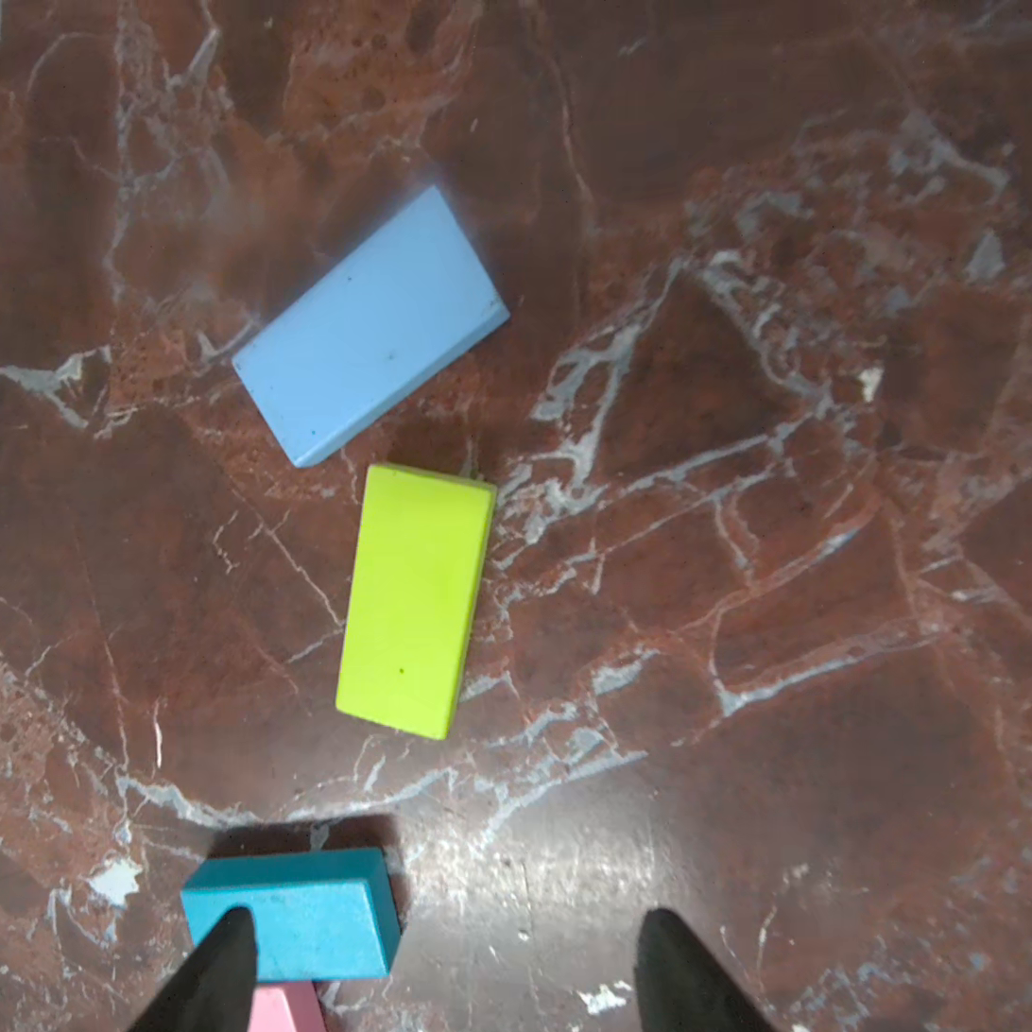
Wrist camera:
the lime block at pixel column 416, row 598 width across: 3.1 centimeters
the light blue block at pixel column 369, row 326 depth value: 14.5 centimeters
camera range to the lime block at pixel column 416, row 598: 15.6 centimeters
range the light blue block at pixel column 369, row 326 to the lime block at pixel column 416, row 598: 6.0 centimeters
